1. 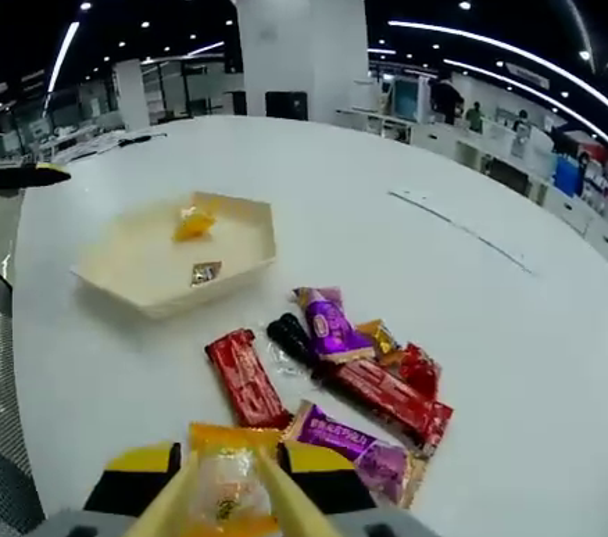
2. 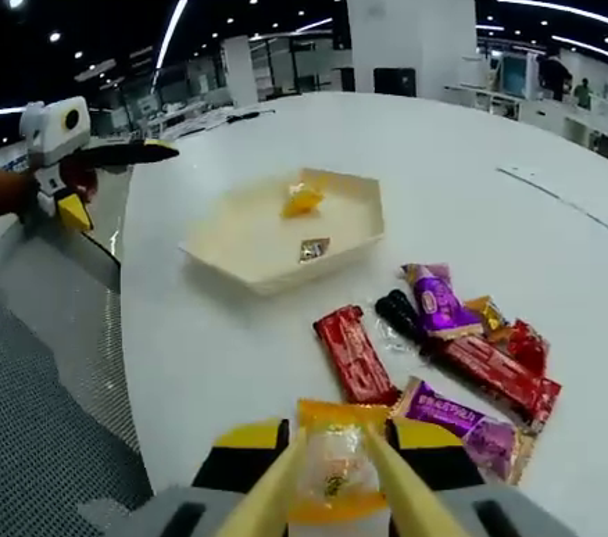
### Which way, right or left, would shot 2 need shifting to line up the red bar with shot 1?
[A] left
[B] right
[A]

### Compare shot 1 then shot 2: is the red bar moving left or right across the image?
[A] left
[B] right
[B]

